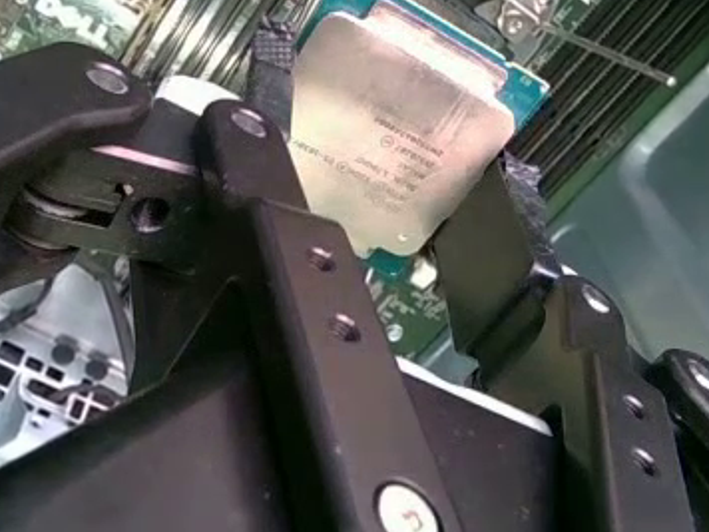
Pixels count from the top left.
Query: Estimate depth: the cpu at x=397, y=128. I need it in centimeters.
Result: approx. 14.4 cm
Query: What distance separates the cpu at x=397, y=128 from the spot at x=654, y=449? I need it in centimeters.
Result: approx. 7.4 cm
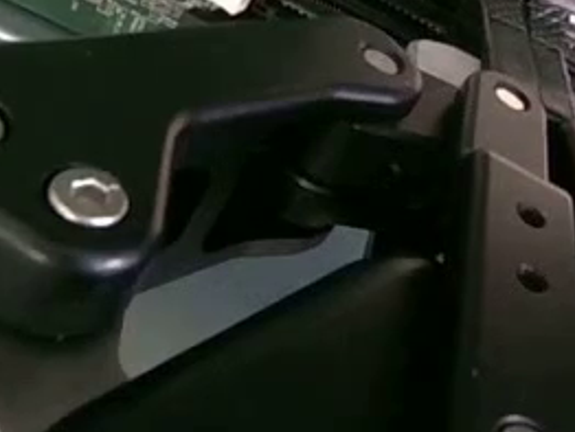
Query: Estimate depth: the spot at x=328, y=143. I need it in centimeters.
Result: approx. 10.7 cm
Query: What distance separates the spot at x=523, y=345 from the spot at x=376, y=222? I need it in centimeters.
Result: approx. 4.1 cm
